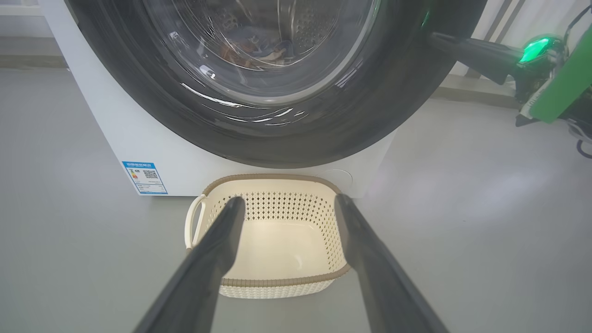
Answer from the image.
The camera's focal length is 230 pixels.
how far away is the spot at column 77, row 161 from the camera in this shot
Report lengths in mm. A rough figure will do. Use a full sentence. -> The z-distance from the camera to the spot at column 77, row 161 is 627 mm.
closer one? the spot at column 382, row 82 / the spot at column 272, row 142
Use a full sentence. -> Of the spot at column 382, row 82 and the spot at column 272, row 142, nearest the camera position is the spot at column 382, row 82.
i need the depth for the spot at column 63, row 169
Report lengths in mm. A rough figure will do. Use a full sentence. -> Looking through the camera, the spot at column 63, row 169 is about 598 mm away.
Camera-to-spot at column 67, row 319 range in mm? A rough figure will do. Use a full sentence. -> The spot at column 67, row 319 appears at a camera distance of 363 mm.
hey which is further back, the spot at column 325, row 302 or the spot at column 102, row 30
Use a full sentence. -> Of the two, the spot at column 325, row 302 and the spot at column 102, row 30, the farther is the spot at column 325, row 302.
